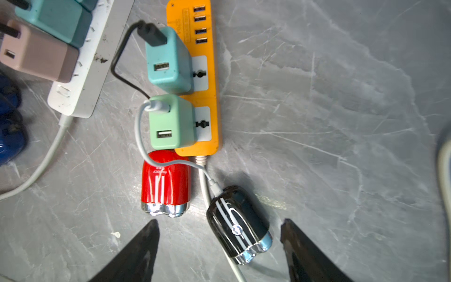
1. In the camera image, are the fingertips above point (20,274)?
yes
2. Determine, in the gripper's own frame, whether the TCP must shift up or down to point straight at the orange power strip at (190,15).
up
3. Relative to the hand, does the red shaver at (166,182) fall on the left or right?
left
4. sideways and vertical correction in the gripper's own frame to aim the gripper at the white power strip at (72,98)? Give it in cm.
18 cm left, then 4 cm up
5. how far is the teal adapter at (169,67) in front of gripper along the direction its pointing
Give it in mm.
70 mm
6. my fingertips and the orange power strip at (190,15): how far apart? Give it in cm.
19 cm
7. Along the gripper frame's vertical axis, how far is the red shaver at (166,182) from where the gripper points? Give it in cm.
3 cm down
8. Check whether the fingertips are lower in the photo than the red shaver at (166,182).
yes
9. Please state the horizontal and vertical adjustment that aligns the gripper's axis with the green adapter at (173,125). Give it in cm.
4 cm left, then 4 cm up
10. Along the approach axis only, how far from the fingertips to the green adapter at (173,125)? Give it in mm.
51 mm
